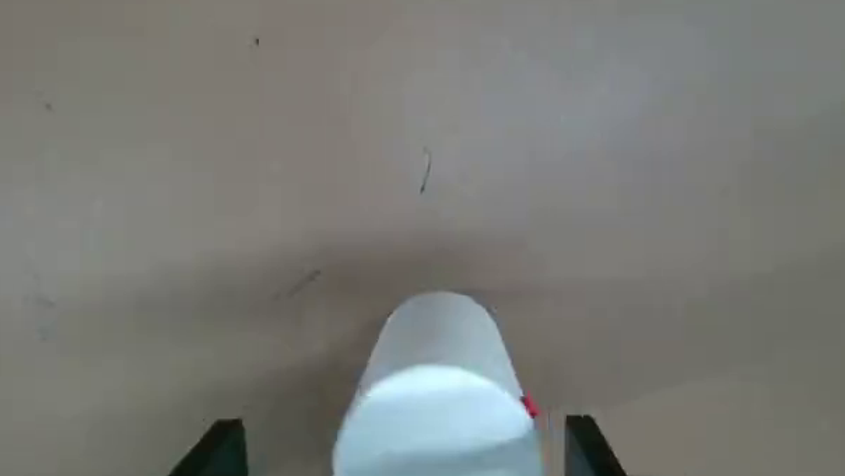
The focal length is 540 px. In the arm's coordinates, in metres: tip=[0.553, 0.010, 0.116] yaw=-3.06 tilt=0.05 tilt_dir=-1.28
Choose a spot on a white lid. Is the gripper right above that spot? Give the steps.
White lid: pixel (435, 455)
Going straight down, the gripper lands at: (410, 420)
Error right in the image ~ 0.008 m
Error up in the image ~ -0.005 m
Image right, in the arm's axes = (cos(yaw), sin(yaw)) = (cos(-3.06), sin(-3.06)) = (-0.997, -0.082)
Image up, in the arm's axes = (-sin(yaw), cos(yaw)) = (0.082, -0.997)
Move = error right * image right + error up * image up = 0.008 * (-0.997, -0.082) + (-0.005) * (0.082, -0.997) = (-0.008, 0.004) m
Target = tip + move = (0.553, 0.010) + (-0.008, 0.004) = (0.545, 0.014) m
Length of the move = sqrt((-0.008)**2 + 0.004**2) = 0.009 m
Lined up (within 0.02 m)? 0.009 < 0.02, so yes
